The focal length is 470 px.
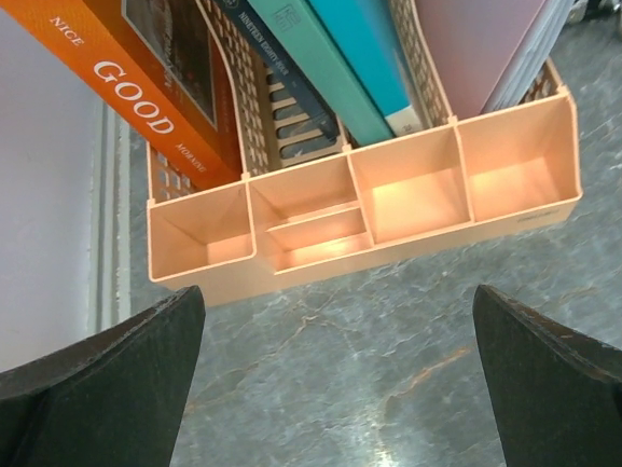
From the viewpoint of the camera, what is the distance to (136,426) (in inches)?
4.05

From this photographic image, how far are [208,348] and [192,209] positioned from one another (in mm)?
123

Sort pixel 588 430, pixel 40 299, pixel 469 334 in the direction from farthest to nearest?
pixel 40 299 > pixel 469 334 > pixel 588 430

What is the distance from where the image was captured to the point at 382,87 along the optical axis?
311 mm

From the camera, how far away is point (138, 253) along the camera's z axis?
1.564 ft

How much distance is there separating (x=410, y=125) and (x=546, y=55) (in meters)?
0.102

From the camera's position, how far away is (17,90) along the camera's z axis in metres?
0.495

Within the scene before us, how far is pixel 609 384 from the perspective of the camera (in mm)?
71

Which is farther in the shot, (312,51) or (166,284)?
(166,284)

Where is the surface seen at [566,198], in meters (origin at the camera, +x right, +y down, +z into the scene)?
(0.206, -0.028, 0.360)

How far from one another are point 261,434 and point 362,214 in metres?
0.194

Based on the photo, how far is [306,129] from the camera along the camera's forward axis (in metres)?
0.475

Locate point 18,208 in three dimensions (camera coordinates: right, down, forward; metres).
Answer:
(-0.275, -0.023, 0.458)

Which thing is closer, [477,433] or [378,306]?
[477,433]

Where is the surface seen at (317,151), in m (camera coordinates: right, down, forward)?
(0.007, -0.080, 0.460)

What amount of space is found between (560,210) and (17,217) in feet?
1.580

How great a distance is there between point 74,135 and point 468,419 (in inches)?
20.14

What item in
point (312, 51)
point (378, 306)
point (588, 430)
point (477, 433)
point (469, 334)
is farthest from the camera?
point (378, 306)

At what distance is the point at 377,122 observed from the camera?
334mm

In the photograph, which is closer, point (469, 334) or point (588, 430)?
point (588, 430)

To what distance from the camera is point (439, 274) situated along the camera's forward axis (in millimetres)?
384

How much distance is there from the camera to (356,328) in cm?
38.6

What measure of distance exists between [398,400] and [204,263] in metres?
0.209
